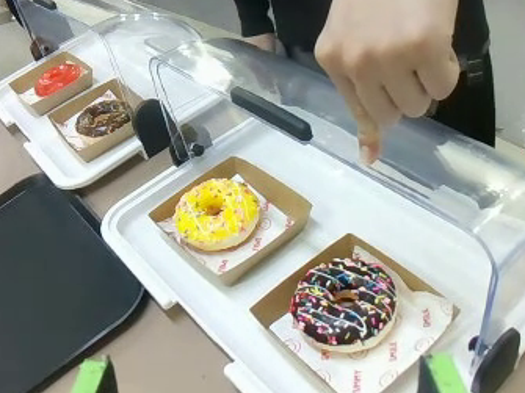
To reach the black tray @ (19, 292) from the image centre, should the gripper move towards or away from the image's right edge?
Away from.
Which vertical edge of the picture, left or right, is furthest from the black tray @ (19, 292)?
Right.
